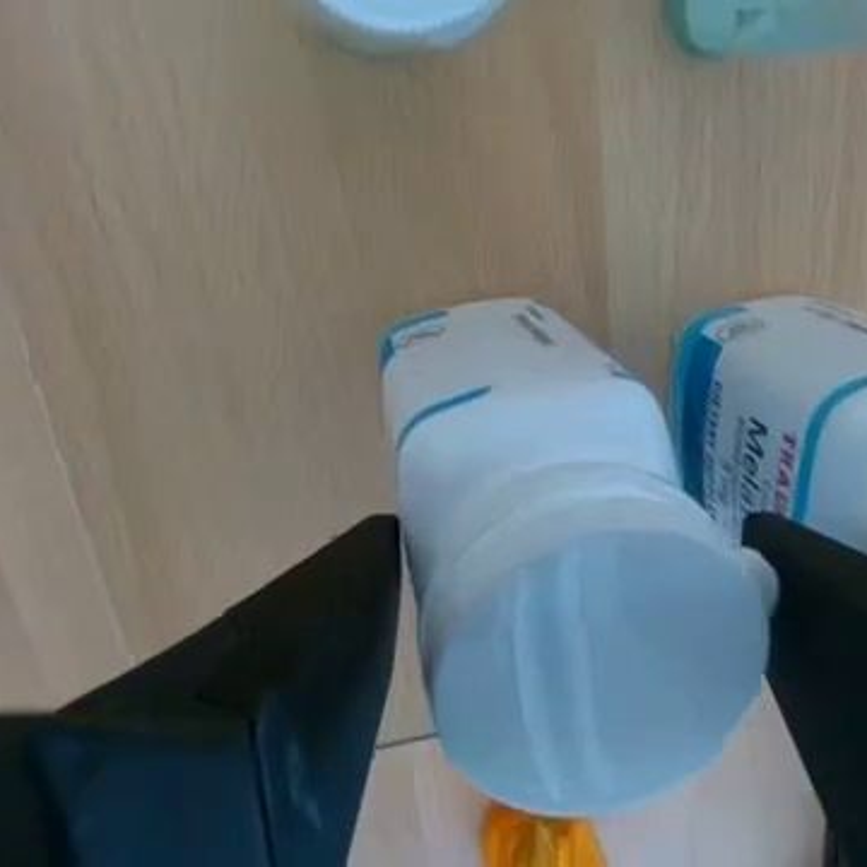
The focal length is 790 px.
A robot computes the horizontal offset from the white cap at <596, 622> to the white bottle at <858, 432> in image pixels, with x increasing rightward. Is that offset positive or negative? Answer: positive
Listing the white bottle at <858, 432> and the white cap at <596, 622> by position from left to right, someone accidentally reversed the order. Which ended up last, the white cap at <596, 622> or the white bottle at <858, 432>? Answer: the white cap
